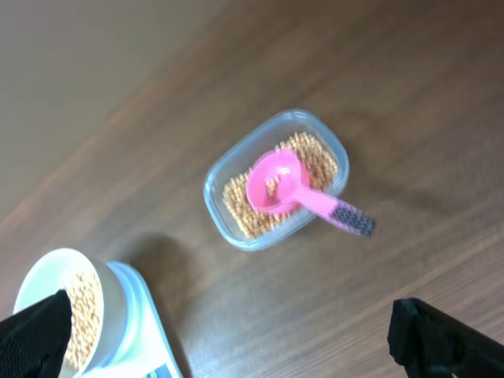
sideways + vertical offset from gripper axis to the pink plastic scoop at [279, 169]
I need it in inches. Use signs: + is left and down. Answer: [-2.0, 3.1]
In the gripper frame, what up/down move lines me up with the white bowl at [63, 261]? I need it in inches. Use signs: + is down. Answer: 8.5
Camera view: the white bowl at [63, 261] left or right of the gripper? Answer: left
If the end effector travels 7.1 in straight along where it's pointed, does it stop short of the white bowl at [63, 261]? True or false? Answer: True
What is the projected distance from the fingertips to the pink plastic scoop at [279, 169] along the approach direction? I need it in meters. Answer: 0.312
